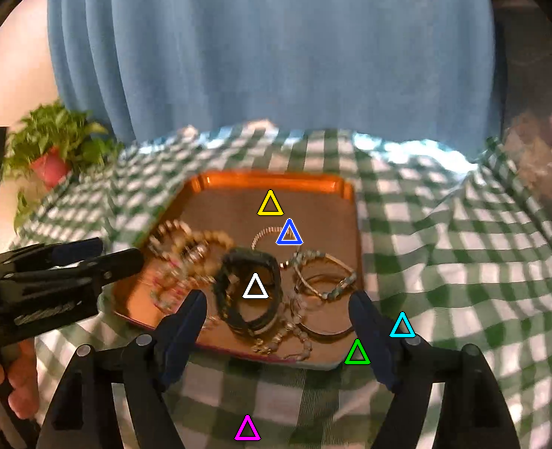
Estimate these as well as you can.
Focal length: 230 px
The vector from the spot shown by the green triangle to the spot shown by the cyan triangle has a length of 5 cm.
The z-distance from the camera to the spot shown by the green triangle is 14 cm.
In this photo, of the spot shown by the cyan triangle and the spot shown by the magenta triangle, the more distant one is the spot shown by the cyan triangle.
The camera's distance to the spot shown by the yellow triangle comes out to 31 cm.
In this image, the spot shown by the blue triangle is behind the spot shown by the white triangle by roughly 5 cm.
